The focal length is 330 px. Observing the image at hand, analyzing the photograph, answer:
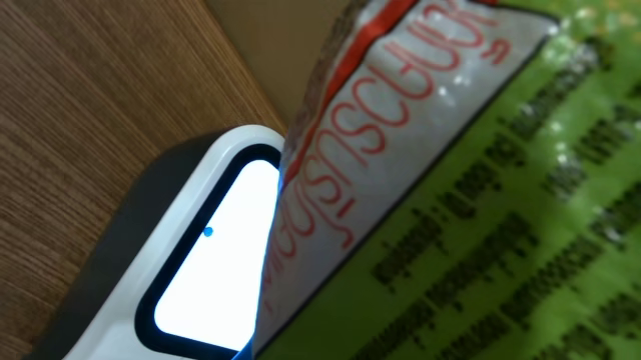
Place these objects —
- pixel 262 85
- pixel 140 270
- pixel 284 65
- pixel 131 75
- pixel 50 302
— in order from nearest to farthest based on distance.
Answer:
pixel 140 270 → pixel 50 302 → pixel 131 75 → pixel 284 65 → pixel 262 85

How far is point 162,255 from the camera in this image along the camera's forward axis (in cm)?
11.4

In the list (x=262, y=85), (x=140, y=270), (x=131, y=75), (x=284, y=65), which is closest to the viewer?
(x=140, y=270)

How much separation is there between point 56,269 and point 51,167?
0.155ft

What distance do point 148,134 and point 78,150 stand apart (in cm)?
3.7

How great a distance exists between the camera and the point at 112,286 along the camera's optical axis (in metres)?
0.111

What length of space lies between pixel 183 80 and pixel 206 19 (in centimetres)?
5.2

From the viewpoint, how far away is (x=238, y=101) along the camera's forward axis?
0.243m

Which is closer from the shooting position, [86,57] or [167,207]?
[167,207]

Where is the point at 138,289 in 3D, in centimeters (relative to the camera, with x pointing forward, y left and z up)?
(11.1, 6.2, -3.8)

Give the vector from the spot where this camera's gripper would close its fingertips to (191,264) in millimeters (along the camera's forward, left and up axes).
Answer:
(27, 47, 3)

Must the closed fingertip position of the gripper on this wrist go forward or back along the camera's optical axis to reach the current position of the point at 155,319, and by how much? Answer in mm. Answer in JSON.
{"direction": "forward", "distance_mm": 23}

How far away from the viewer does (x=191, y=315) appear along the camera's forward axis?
0.411ft

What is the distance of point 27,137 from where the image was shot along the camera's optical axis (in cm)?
14.4

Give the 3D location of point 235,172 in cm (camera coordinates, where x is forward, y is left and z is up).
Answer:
(12.6, 3.2, 0.3)

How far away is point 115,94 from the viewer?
17.4 centimetres

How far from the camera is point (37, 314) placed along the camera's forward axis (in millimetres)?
142

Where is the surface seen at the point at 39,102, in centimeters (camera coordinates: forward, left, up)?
(14.8, 12.8, 3.5)

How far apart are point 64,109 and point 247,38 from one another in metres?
0.127

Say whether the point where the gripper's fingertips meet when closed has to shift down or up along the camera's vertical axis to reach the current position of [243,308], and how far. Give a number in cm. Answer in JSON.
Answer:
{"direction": "down", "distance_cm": 2.2}

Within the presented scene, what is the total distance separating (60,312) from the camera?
0.140 metres

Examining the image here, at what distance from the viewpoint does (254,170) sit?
13.2 cm

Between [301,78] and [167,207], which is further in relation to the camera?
[301,78]

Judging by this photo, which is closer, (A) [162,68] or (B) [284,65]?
(A) [162,68]

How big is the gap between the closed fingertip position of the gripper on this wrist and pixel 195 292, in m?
0.056
